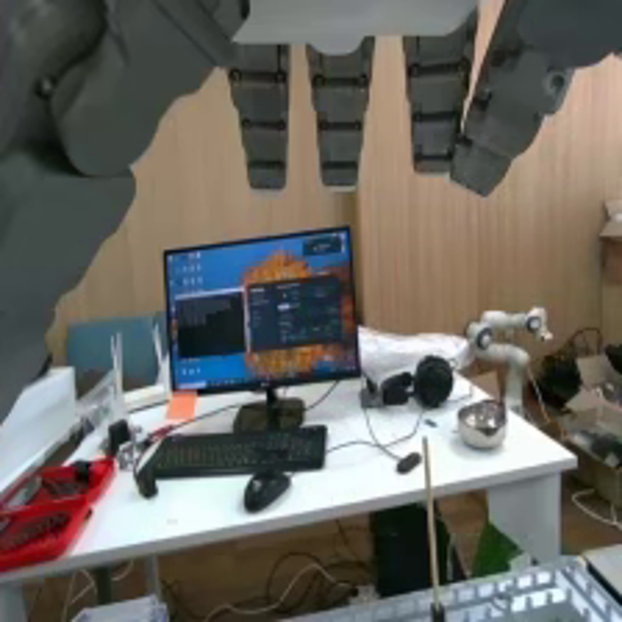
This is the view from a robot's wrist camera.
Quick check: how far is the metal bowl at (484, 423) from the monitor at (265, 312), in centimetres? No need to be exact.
61 cm
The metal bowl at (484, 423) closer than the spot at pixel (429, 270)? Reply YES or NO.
YES
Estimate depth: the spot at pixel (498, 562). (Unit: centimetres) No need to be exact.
120 cm
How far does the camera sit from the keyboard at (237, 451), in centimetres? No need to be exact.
94 cm
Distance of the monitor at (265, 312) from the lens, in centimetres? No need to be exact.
109 cm
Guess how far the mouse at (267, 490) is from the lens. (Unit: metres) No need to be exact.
0.76 m
